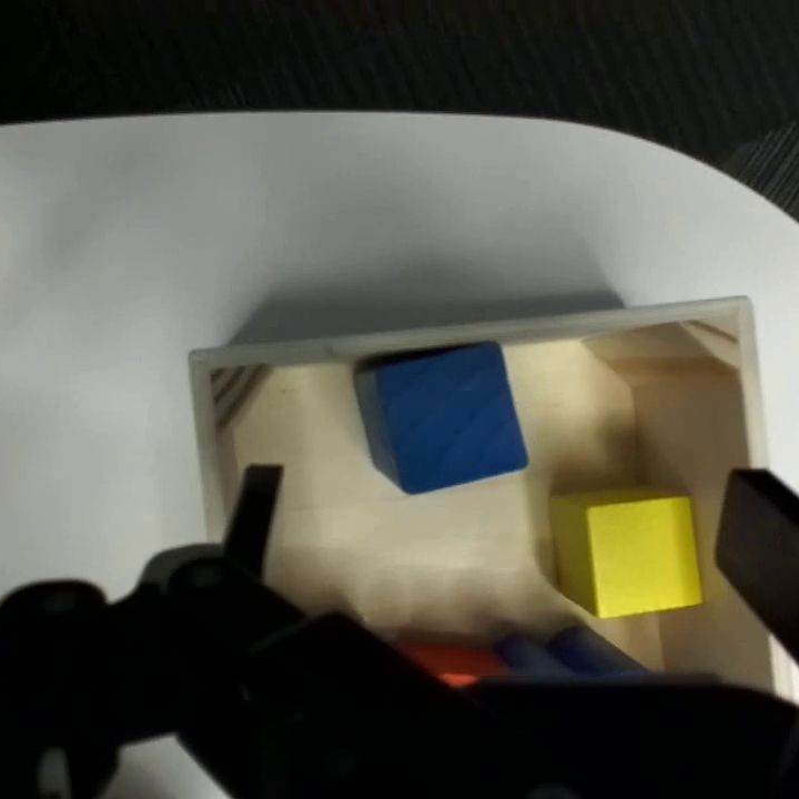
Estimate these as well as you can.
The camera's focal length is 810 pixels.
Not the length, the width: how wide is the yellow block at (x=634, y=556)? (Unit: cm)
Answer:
That'd be about 4.1 centimetres.
